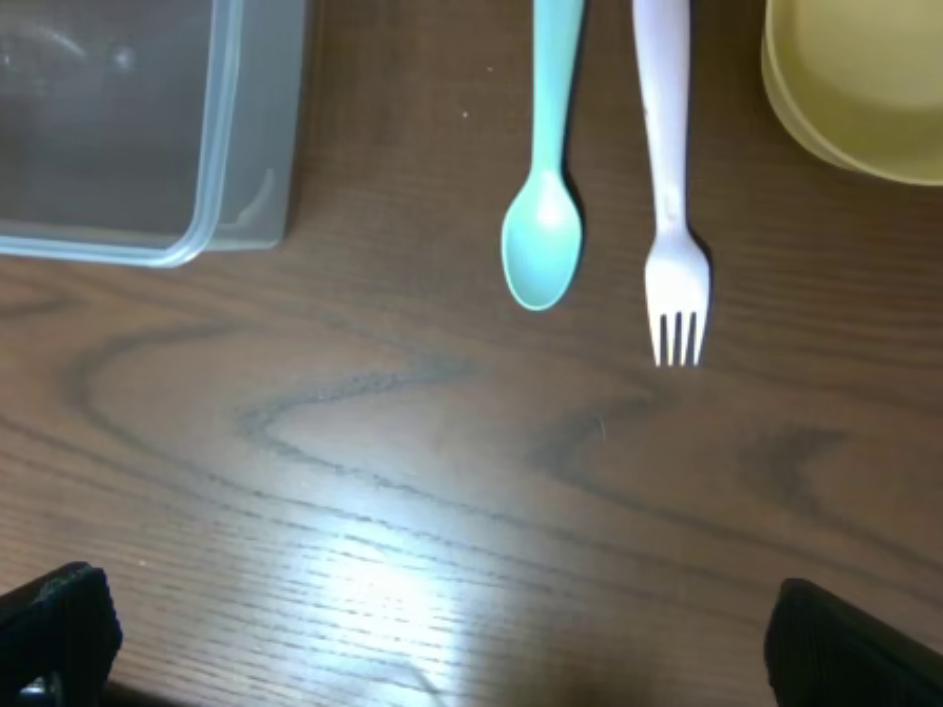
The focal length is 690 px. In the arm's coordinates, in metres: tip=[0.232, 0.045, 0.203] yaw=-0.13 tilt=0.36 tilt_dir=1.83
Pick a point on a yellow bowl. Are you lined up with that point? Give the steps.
Yellow bowl: at (931, 91)
Where the gripper would land: (501, 407)
Gap right in the image ≈ 0.166 m
Gap up in the image ≈ 0.130 m
Image right, in the arm's axes = (cos(yaw), sin(yaw)) = (cos(-0.13), sin(-0.13)) = (0.992, -0.130)
Image up, in the arm's axes = (-sin(yaw), cos(yaw)) = (0.130, 0.992)
Move = gap right · image right + gap up · image up = 0.166 · (0.992, -0.130) + 0.130 · (0.130, 0.992) = (0.182, 0.107) m
Target = tip + move = (0.232, 0.045) + (0.182, 0.107) = (0.414, 0.152) m
Distance to move = √(0.182² + 0.107²) = 0.211 m
Lined up (within 0.02 m)? 0.211 ≥ 0.02, so no
